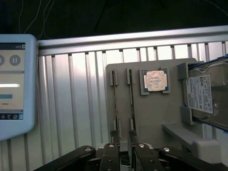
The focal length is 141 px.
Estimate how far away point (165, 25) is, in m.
1.150
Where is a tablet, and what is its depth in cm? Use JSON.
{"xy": [14, 82], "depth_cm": 29.6}
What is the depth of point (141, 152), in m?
0.093
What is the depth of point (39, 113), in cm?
32.7
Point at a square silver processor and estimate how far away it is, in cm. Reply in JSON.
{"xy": [155, 80], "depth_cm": 30.2}
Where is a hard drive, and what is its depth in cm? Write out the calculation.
Position in the image: (204, 94)
Endpoints: (205, 62), (205, 122)
Size in the image = 122 - 62 = 60 px
Physical size: about 10.3 cm
Distance from the camera = focal length * physical size / size in the image = 141 * 10.3 / 60 = 24.2 cm
